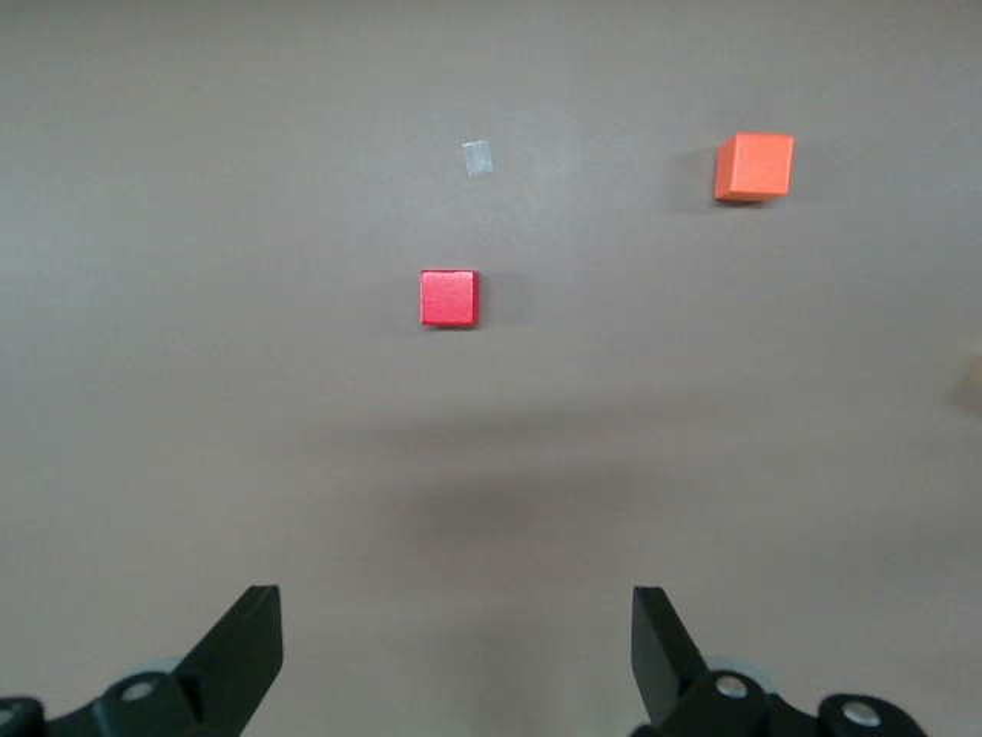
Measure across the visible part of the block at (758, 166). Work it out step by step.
Actual size ≈ 6.1 cm
Endpoints: (717, 164), (791, 169)
Size in pixels = sqrt((791 - 717)^2 + (169 - 164)^2) = 74 px
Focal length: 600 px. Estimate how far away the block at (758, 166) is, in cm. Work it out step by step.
Distance from the camera = focal length * actual size / size in pixels = 600 * 6.1 / 74 = 49.5 cm
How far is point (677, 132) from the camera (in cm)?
54.6
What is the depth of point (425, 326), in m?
0.583
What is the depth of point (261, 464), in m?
0.612
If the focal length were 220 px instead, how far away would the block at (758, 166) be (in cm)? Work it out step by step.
Distance from the camera = focal length * actual size / size in pixels = 220 * 6.1 / 74 = 18.1 cm
